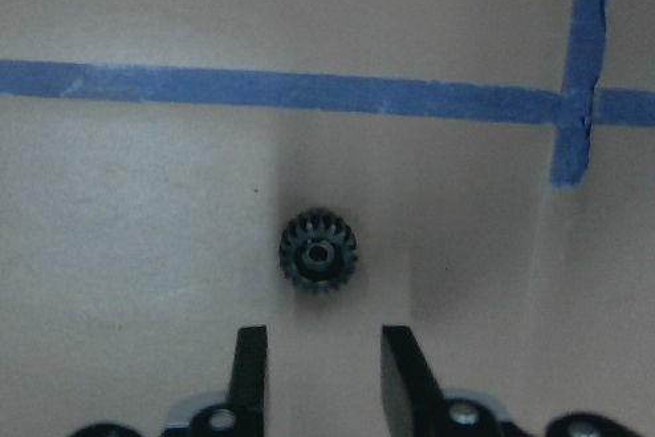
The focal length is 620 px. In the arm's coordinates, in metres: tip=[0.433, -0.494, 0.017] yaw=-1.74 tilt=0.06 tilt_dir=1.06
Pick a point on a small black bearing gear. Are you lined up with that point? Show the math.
Small black bearing gear: at (316, 249)
Going straight down, the gripper lands at: (323, 327)
Error right in the picture ~ -0.001 m
Error up in the picture ~ 0.026 m
Picture right, in the arm's axes = (cos(yaw), sin(yaw)) = (cos(-1.74), sin(-1.74)) = (-0.168, -0.986)
Picture up, in the arm's axes = (-sin(yaw), cos(yaw)) = (0.986, -0.168)
Move = error right * picture right + error up * picture up = -0.001 * (-0.168, -0.986) + 0.026 * (0.986, -0.168) = (0.026, -0.003) m
New position = tip + move = (0.433, -0.494) + (0.026, -0.003) = (0.459, -0.497) m
Distance to move = sqrt(0.026**2 + (-0.003)**2) = 0.026 m
Lined up (within 0.02 m)? 0.026 >= 0.02, so no
